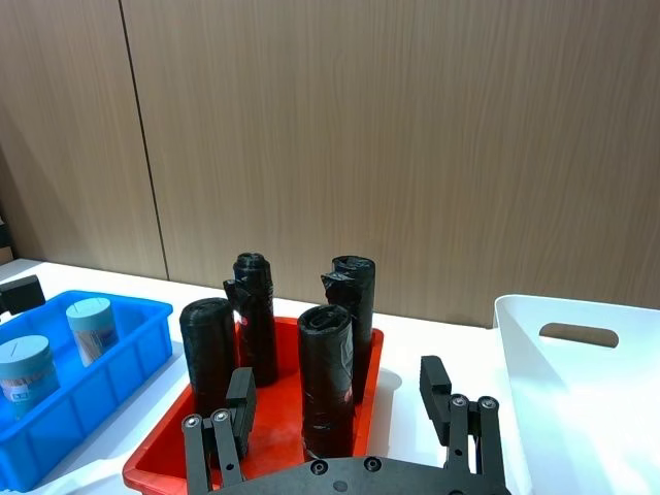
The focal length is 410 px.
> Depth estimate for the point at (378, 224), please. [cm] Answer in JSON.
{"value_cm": 59.9}
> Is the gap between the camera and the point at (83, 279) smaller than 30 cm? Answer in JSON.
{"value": false}
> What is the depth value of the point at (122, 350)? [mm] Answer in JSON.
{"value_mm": 448}
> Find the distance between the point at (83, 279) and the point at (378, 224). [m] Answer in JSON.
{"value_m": 0.579}
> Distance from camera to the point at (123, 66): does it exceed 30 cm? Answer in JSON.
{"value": true}
